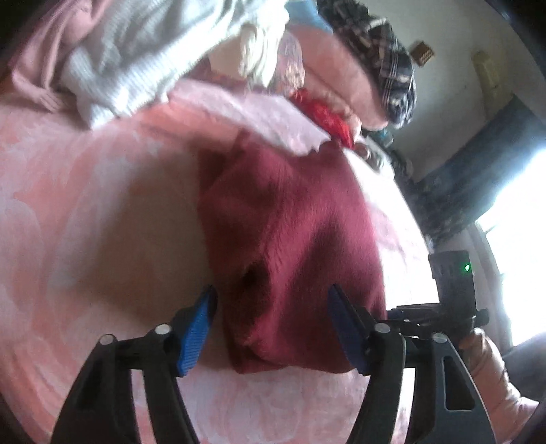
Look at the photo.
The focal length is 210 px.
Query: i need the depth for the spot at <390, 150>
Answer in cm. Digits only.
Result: 177.2
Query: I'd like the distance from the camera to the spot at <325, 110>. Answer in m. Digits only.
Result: 0.637
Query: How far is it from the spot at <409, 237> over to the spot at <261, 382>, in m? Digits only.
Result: 0.671
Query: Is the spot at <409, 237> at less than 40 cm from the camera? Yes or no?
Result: no
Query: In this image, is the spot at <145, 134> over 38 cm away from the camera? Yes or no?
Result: no
